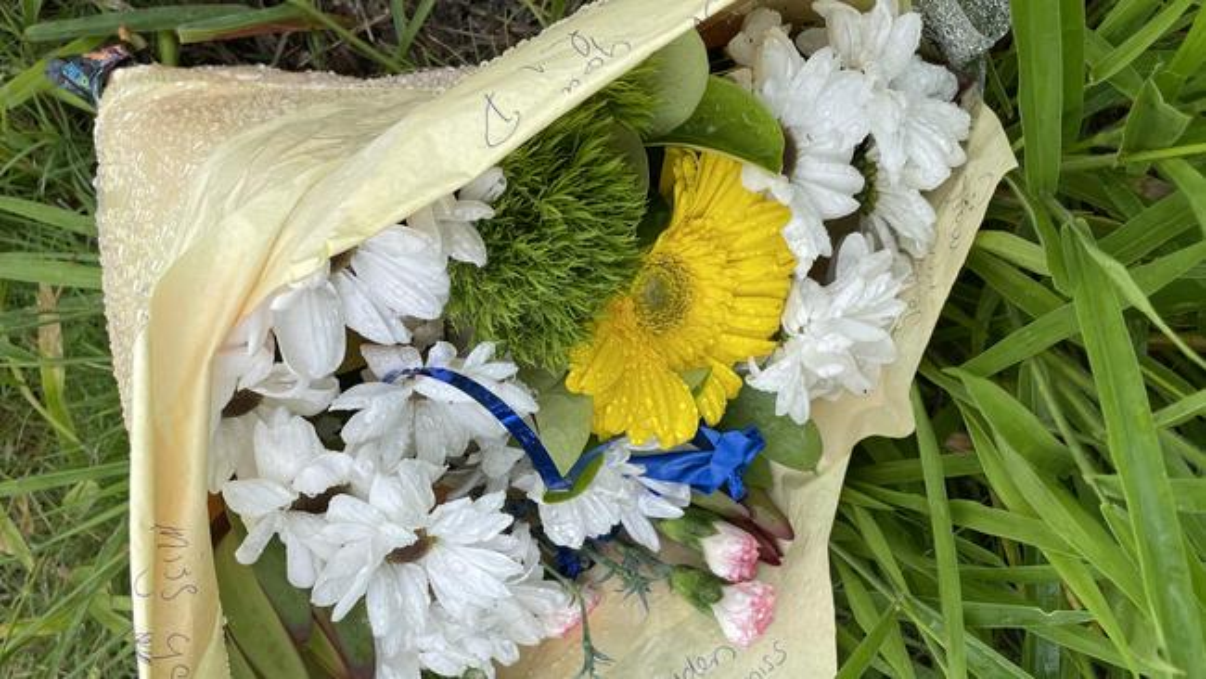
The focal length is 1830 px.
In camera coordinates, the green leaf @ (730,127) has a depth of 63.5 cm.
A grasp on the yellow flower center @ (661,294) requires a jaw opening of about 2.8 cm.
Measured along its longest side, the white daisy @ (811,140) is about 8.5 cm.
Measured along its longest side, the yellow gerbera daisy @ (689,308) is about 10.4 cm.
